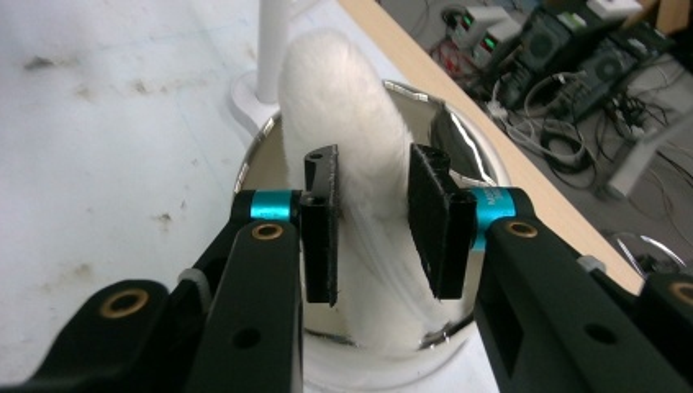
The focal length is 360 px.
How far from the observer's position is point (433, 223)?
9.2 cm

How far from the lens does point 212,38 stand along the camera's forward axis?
0.325 metres

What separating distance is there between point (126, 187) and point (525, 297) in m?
0.244

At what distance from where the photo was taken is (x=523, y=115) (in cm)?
147.0

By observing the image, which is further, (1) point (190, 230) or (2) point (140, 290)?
(1) point (190, 230)

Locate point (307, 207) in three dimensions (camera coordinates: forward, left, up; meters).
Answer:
(0.082, 0.009, -0.002)

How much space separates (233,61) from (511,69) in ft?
4.481

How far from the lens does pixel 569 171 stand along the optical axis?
135.9cm

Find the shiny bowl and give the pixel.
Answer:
(469, 154)

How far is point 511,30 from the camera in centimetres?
153.0

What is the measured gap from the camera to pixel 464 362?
0.714ft

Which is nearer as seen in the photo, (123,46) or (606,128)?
(123,46)

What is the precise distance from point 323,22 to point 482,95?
1.273m

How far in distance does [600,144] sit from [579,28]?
53.5 cm

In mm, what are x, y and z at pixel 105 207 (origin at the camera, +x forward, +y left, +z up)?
(220, 150, -7)

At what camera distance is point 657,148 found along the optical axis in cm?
141.2

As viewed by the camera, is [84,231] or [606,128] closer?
[84,231]

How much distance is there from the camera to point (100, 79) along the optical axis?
273mm
